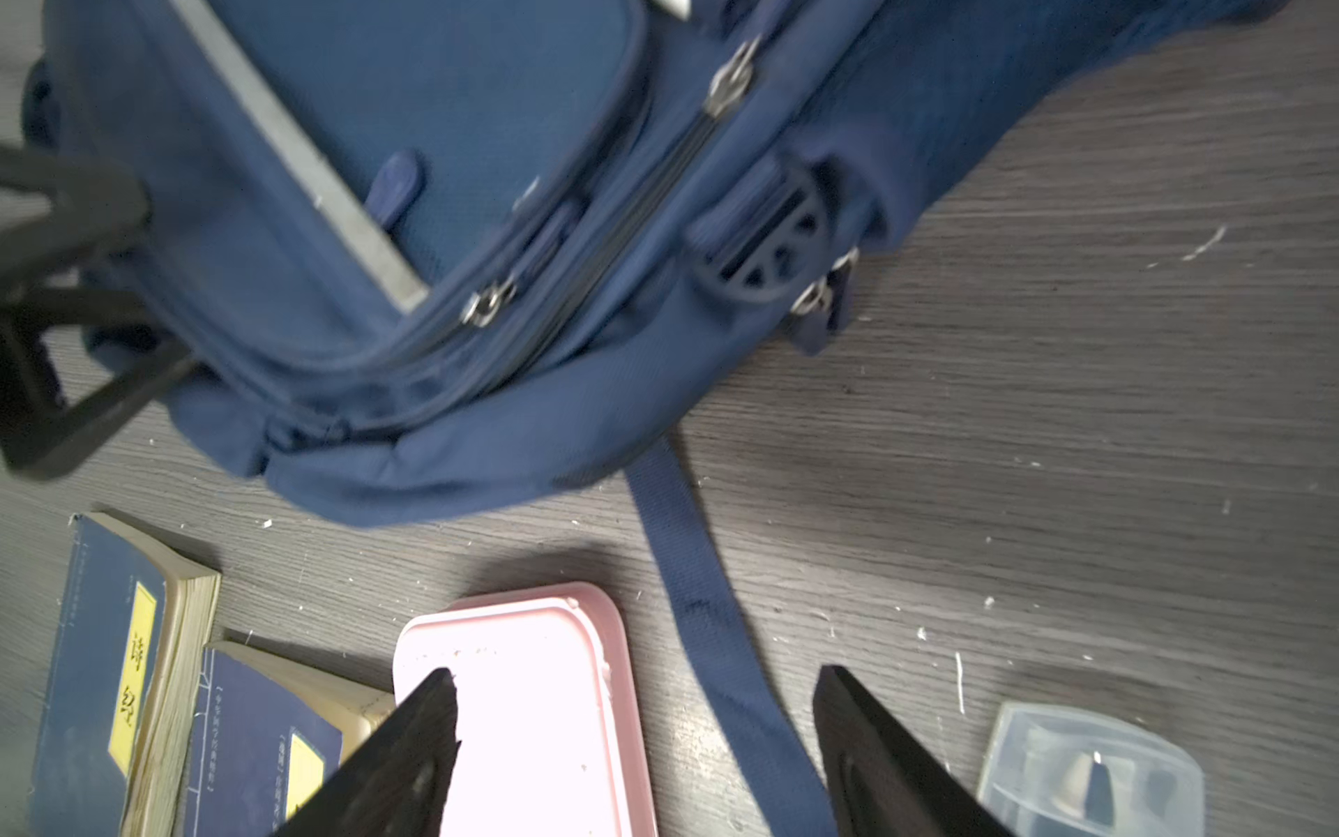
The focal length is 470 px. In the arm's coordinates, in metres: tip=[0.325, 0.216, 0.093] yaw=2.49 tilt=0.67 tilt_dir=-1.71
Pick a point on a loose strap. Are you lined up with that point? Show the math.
Loose strap: at (696, 579)
Spot straight below the gripper: (731, 598)
Offset right in the picture ≈ -0.013 m
Offset up in the picture ≈ 0.005 m
Picture right, in the arm's axes = (cos(yaw), sin(yaw)) = (cos(2.49), sin(2.49)) = (-0.795, 0.606)
Picture up, in the arm's axes = (-sin(yaw), cos(yaw)) = (-0.606, -0.795)
Move = offset right * picture right + offset up * picture up = -0.013 * (-0.795, 0.606) + 0.005 * (-0.606, -0.795) = (0.007, -0.012) m
New position = tip + move = (0.325, 0.216) + (0.007, -0.012) = (0.332, 0.204) m
Distance to move = sqrt(0.007^2 + (-0.012)^2) = 0.014 m
Lined up (within 0.02 m)? 0.014 < 0.02, so yes
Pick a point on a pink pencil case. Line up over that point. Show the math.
Pink pencil case: at (522, 710)
Spot straight below the gripper: (731, 598)
Offset right in the picture ≈ -0.065 m
Offset up in the picture ≈ -0.033 m
Picture right, in the arm's axes = (cos(yaw), sin(yaw)) = (cos(2.49), sin(2.49)) = (-0.795, 0.606)
Picture up, in the arm's axes = (-sin(yaw), cos(yaw)) = (-0.606, -0.795)
Move = offset right * picture right + offset up * picture up = -0.065 * (-0.795, 0.606) + (-0.033) * (-0.606, -0.795) = (0.072, -0.013) m
New position = tip + move = (0.325, 0.216) + (0.072, -0.013) = (0.397, 0.203) m
Distance to move = sqrt(0.072^2 + (-0.013)^2) = 0.073 m
Lined up before the move (within 0.02 m)? 0.073 >= 0.02, so no
